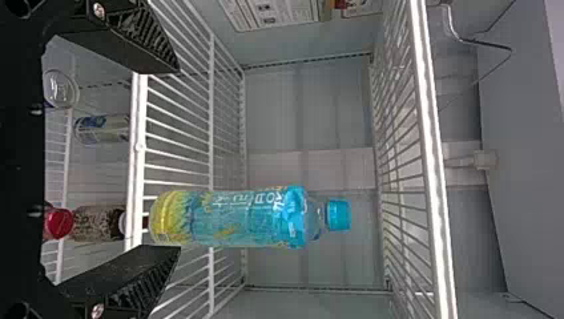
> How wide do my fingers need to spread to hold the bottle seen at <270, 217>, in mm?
54 millimeters.
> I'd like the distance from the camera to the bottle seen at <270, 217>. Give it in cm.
27 centimeters.
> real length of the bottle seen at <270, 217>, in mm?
203 millimeters.
